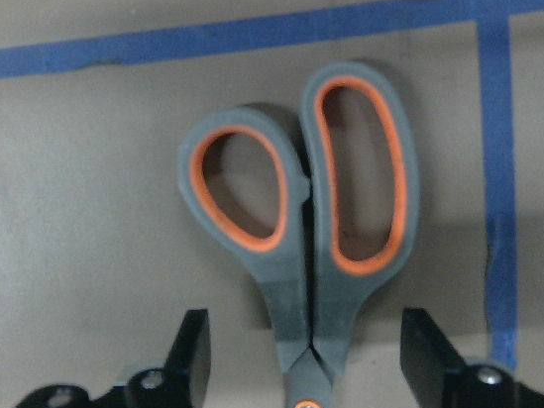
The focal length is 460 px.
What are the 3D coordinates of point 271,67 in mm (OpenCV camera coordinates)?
(0, -47, 159)

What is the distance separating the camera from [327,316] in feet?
0.516

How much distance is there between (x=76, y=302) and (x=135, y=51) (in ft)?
0.312

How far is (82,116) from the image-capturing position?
165 millimetres

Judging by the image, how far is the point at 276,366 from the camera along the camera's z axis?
6.62 inches

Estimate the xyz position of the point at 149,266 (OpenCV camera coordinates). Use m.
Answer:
(-0.045, 0.023, 0.169)

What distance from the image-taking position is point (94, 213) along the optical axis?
16.8 cm

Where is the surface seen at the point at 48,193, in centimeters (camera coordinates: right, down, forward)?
(-8.3, -0.4, 16.9)

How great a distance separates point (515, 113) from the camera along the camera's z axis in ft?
0.509

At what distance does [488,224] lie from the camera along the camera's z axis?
0.159 m

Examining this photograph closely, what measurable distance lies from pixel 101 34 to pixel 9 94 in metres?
0.041

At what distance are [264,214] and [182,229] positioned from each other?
0.030 meters

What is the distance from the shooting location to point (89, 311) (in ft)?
0.564

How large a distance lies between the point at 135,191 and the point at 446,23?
0.400ft

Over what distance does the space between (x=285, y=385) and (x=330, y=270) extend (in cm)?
4.9

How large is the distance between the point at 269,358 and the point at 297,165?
72mm

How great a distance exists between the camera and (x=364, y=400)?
0.167 meters

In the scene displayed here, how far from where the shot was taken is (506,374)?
10.1 cm
